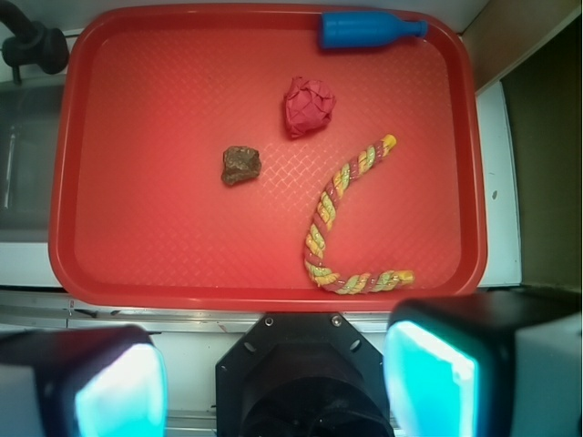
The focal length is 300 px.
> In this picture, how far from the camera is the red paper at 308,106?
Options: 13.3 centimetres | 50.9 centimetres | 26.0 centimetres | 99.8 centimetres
26.0 centimetres
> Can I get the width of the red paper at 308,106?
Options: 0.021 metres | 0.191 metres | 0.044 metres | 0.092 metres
0.044 metres
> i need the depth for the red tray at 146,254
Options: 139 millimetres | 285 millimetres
285 millimetres
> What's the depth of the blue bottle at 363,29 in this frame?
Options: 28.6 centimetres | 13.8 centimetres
28.6 centimetres
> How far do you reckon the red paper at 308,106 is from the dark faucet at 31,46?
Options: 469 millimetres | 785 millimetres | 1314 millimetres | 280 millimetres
280 millimetres
